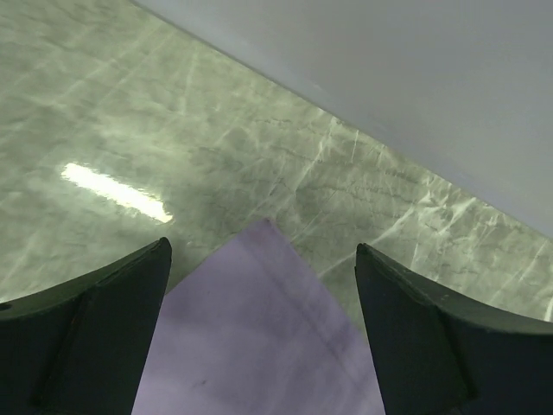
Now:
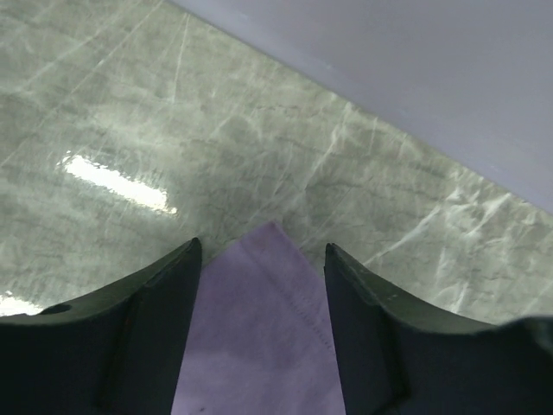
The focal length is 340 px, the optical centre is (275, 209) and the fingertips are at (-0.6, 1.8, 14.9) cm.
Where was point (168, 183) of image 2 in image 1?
[177, 185]
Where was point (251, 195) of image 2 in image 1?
[248, 196]
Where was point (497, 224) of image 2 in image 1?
[464, 224]
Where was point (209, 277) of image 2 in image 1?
[211, 265]
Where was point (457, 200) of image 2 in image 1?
[429, 203]
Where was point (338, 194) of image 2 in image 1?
[324, 196]
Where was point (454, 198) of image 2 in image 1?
[426, 201]
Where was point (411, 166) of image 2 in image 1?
[388, 173]
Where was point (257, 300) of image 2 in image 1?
[254, 287]
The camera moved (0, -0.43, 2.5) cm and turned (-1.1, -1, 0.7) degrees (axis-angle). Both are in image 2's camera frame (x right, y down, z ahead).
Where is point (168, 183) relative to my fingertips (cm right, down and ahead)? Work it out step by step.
Same point in image 1: (177, 185)
Lens distortion: small
With the camera's turn undone = (177, 185) rotated by (1.1, 1, -0.7) degrees = (183, 180)
Disparity in x = 183 - 168 = 15 px
Pixels from centre = 183 - 275 = -92 px
Depth = (focal length * move right - pixels from centre * move ahead) / disparity = (340 * 0 - (-92) * 2.5) / 15 = (0 - (-230)) / 15 = 230 / 15 = 15.3 cm
Right of the camera = (x - centre x) * depth / focal length = (168 - 275) * 15.3 / 340 = -4.8 cm
Down from the camera = (y - centre y) * depth / focal length = (183 - 209) * 15.3 / 340 = -1.2 cm
From the fingertips = (right, down, depth) - fingertips = (-4.8, -1.2, 15.3) - (-0.6, 1.8, 14.9) = (-4.2, -3.0, 0.4) cm
Between the fingers? no
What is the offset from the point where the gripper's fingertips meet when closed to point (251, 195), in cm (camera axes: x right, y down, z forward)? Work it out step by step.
Same point in image 1: (248, 196)
Lens distortion: small
With the camera's turn undone = (248, 196) rotated by (1.1, 1, -0.7) degrees = (254, 190)
Disparity in y = 190 - 195 = -5 px, too small to triangulate
Estimated depth ~ 15.8 cm
Right of the camera = (x - centre x) * depth / focal length = (251 - 275) * 15.8 / 340 = -1.1 cm
Down from the camera = (y - centre y) * depth / focal length = (195 - 209) * 15.8 / 340 = -0.7 cm
From the fingertips = (right, down, depth) - fingertips = (-1.1, -0.7, 15.8) - (-0.6, 1.8, 14.9) = (-0.5, -2.5, 0.9) cm
Between the fingers? no
